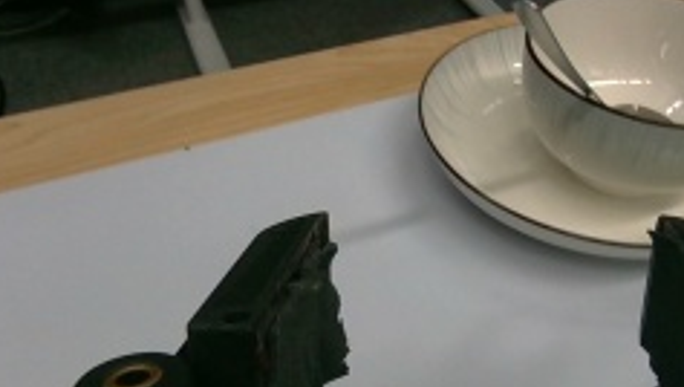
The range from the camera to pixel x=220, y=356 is 7.3cm.
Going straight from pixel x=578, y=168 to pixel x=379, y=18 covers 157.3cm.
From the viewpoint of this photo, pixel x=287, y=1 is 186.0cm away.
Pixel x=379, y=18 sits 177.2cm from the camera.
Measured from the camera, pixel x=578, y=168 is 27.0cm away.
